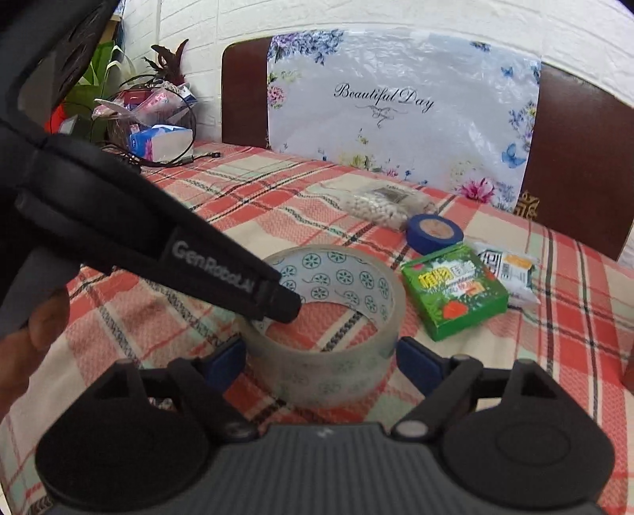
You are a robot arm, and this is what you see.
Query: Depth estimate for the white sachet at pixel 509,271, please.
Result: 20.5 cm
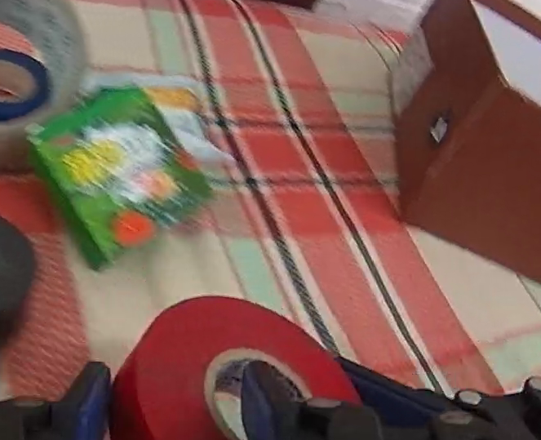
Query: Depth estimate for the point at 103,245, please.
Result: 23.0 cm
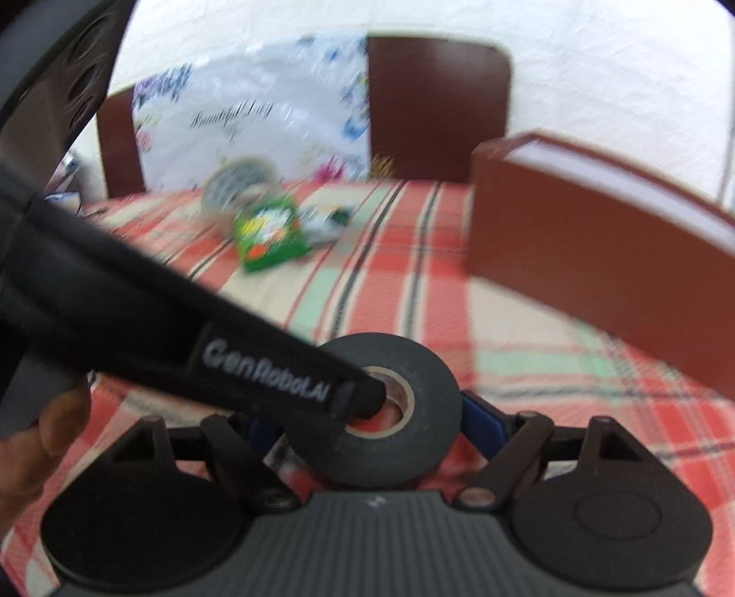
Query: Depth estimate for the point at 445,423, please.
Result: 11.7 cm
